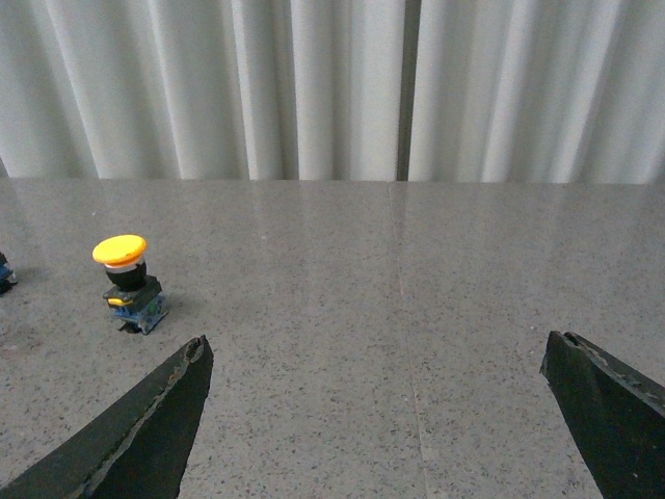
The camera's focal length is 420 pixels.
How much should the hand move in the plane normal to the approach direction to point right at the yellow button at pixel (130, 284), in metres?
Shift 0.167 m left and 0.112 m down.
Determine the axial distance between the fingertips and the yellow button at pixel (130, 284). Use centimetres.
Something like 19.1 cm.
